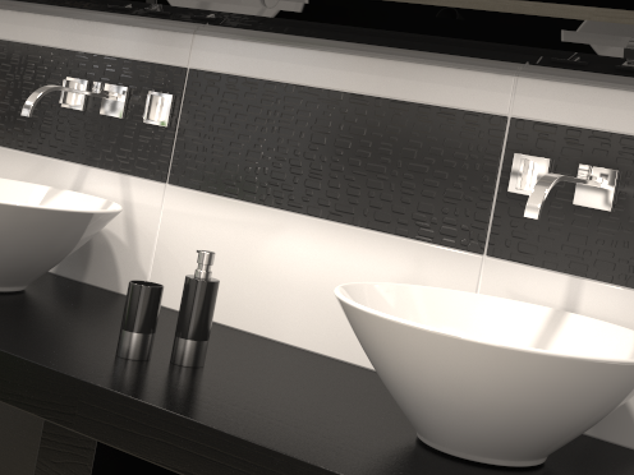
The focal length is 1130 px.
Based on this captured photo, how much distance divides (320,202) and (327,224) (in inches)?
2.0

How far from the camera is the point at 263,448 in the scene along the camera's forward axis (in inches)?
66.2

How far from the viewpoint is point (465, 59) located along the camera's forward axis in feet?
7.02

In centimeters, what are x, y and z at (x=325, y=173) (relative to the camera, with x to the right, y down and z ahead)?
(2, -14, 244)

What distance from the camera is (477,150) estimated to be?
223 cm

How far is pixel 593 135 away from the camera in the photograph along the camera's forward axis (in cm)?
209

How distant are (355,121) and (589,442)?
0.82 metres

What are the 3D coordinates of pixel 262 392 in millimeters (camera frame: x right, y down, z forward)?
(-91, 265, 2007)

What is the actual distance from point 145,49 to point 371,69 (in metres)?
0.66

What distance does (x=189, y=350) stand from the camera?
83.0 inches

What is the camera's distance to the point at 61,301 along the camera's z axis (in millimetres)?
2553

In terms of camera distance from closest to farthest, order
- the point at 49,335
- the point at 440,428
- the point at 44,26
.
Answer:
1. the point at 440,428
2. the point at 49,335
3. the point at 44,26

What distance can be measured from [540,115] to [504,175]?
0.45 ft

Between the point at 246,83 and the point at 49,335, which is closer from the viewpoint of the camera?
the point at 49,335

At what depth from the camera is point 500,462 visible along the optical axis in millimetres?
1754

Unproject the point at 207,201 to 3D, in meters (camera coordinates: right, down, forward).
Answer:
(-0.25, -0.09, 2.64)

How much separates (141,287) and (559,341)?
2.47ft

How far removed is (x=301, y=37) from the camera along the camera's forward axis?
2.37 meters

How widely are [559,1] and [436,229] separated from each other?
1.90 feet

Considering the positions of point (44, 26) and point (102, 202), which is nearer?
point (102, 202)

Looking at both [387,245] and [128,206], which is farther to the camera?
[128,206]

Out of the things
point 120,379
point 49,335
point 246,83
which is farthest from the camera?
point 246,83

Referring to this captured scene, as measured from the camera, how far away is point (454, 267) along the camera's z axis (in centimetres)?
225
